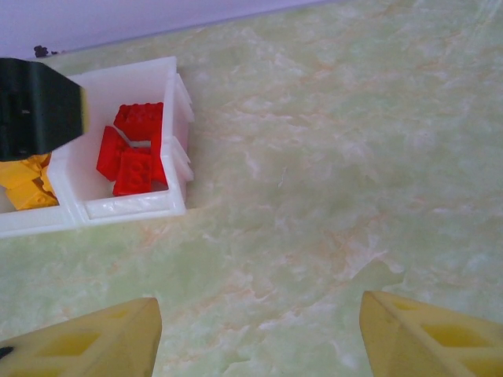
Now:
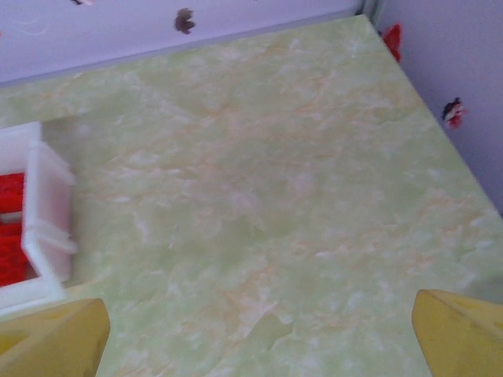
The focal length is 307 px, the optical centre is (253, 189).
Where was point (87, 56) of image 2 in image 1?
[208, 14]
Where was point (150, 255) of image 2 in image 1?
[259, 191]
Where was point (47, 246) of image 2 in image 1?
[176, 162]
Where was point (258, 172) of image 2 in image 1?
[373, 125]
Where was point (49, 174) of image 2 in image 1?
[179, 105]
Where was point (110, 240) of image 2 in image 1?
[222, 174]
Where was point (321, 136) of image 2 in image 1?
[445, 94]
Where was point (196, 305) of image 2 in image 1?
[302, 242]
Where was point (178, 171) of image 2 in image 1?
[290, 118]
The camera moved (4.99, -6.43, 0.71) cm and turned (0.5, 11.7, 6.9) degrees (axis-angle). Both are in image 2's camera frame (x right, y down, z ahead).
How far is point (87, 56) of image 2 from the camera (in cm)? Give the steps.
In image 1: (208, 14)
Lens distortion: small
Corrected for the turn = (208, 14) rotated by (-0.5, -11.7, -6.9) degrees = (119, 18)
Shift in y = 18 - 56 = -38 px
Pixels from centre = 18 - 189 = -171 px
Depth = (focal length * move down - pixels from centre * move ahead) / shift = (307 * (-6.43) - (-171) * 0.71) / (-38) = (-1974.01 - (-121.41)) / (-38) = -1852.6 / (-38) = 48.8 cm
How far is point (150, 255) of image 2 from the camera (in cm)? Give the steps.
In image 1: (259, 191)
Lens distortion: small
Corrected for the turn = (259, 191) rotated by (-0.5, -11.7, -6.9) degrees = (196, 197)
Shift in y = 197 - 255 = -58 px
Pixels from centre = 197 - 189 = 8 px
Depth = (focal length * move down - pixels from centre * move ahead) / shift = (307 * (-6.43) - 8 * 0.71) / (-58) = (-1974.01 - 5.68) / (-58) = -1979.69 / (-58) = 34.1 cm
